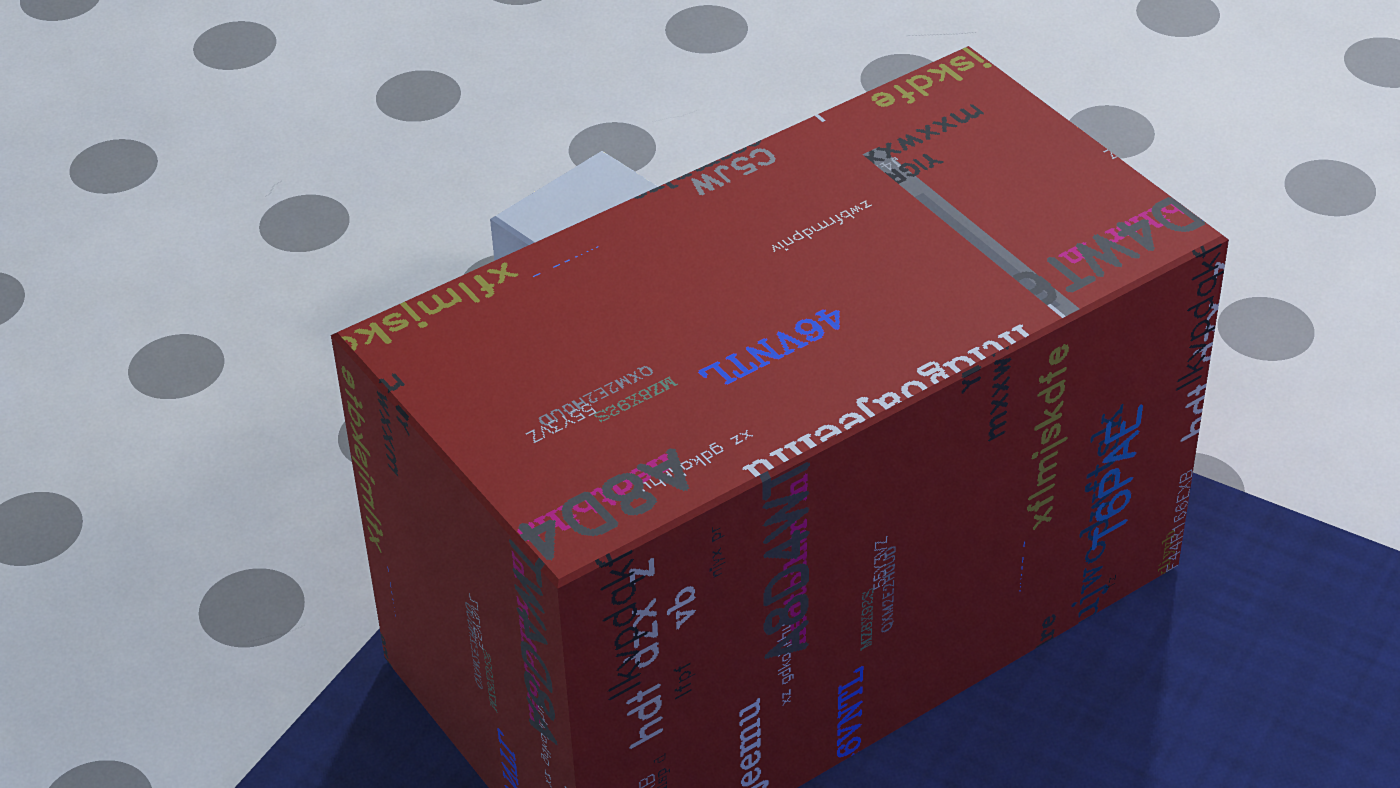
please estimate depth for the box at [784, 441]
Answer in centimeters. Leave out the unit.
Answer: 37.4
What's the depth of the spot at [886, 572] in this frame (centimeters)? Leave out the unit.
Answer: 40.3
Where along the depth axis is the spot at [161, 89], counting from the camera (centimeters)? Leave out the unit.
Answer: 57.5
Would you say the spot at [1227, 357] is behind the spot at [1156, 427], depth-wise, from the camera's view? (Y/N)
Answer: Y
